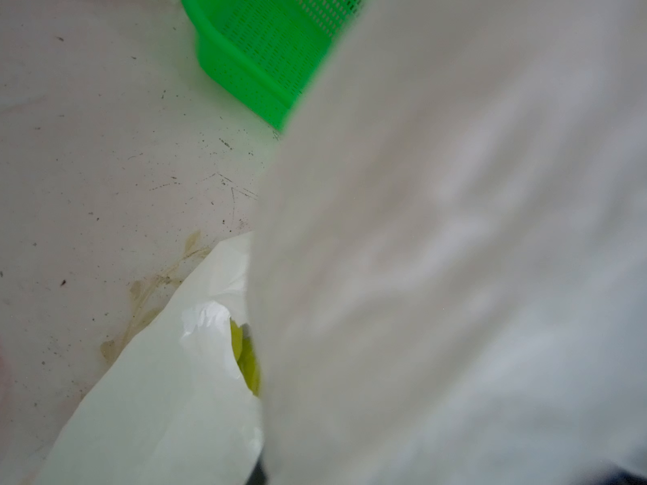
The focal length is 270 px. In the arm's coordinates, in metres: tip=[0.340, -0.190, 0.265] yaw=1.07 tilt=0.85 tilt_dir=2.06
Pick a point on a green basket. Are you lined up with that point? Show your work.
Green basket: pixel (262, 41)
Going straight down, the gripper lands at: (181, 328)
Error right in the image ≈ 0.077 m
Error up in the image ≈ 0.378 m
Image right, in the arm's axes = (cos(yaw), sin(yaw)) = (cos(1.07), sin(1.07)) = (0.480, 0.877)
Image up, in the arm's axes = (-sin(yaw), cos(yaw)) = (-0.877, 0.480)
Move = error right × image right + error up × image up = 0.077 × (0.480, 0.877) + 0.378 × (-0.877, 0.480) = (-0.295, 0.249) m
New position = tip + move = (0.340, -0.190) + (-0.295, 0.249) = (0.045, 0.059) m
Length of the move = √((-0.295)² + 0.249²) = 0.386 m
Lined up (within 0.02 m)? 0.386 ≥ 0.02, so no
